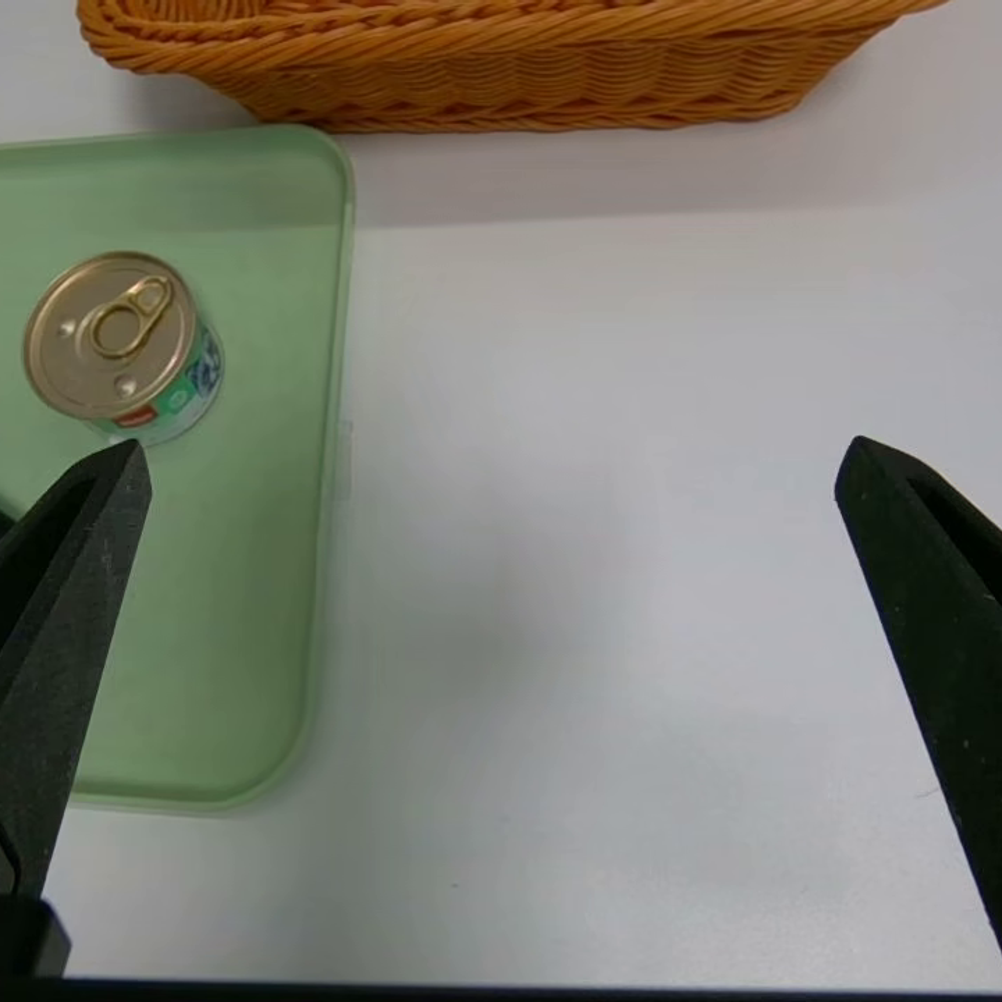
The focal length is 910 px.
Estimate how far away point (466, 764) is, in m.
0.29
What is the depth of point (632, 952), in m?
0.27
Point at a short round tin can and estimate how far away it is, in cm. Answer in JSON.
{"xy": [123, 359], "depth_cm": 32.1}
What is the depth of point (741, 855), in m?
0.27
